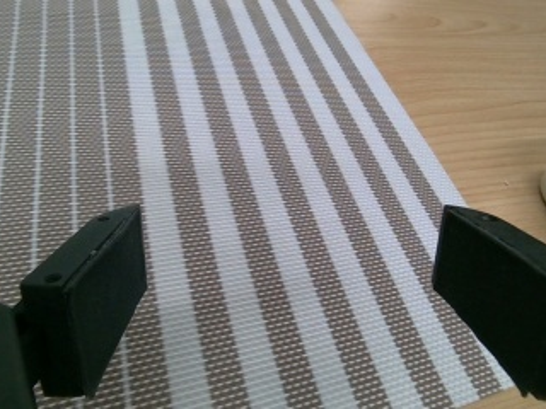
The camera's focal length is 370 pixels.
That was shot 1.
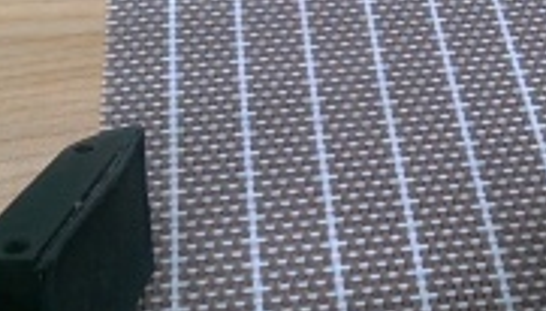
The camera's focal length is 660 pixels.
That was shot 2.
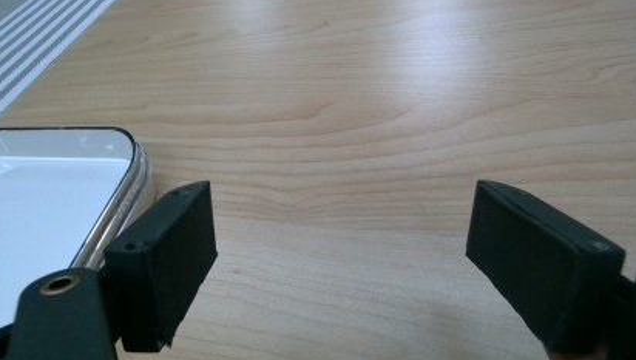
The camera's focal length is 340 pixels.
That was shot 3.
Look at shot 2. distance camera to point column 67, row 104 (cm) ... 12.1
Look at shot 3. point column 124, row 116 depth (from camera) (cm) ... 23.6
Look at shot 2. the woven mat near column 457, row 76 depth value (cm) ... 11.9
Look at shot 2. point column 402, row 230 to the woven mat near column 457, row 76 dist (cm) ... 3.2
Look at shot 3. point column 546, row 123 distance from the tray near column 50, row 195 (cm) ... 27.2
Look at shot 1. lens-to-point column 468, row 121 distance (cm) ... 22.7
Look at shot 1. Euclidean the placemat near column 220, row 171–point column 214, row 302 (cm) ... 5.8
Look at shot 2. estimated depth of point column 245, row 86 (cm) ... 12.1
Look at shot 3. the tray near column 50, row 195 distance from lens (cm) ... 18.8
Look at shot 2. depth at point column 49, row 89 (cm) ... 12.3
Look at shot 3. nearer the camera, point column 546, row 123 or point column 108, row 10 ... point column 546, row 123
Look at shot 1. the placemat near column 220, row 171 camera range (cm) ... 15.9
